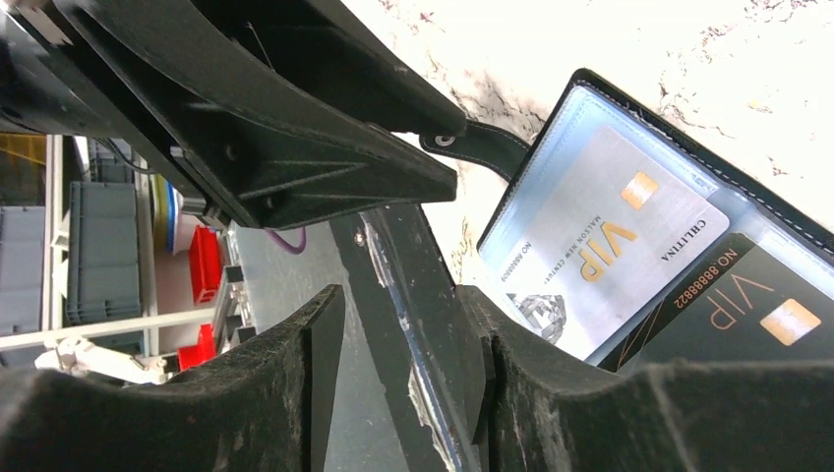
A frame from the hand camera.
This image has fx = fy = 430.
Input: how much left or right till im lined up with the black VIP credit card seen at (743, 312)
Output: It comes to 10.1 centimetres to the right.
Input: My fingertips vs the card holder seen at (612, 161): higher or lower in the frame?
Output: In the frame, the fingertips appear lower than the card holder seen at (612, 161).
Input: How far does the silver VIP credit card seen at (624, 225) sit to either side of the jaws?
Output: Just about 8.0 centimetres to the right.
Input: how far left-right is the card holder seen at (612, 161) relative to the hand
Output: 7.7 centimetres to the right.
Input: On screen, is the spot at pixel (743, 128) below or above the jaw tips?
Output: The spot at pixel (743, 128) appears above the jaw tips in the image.
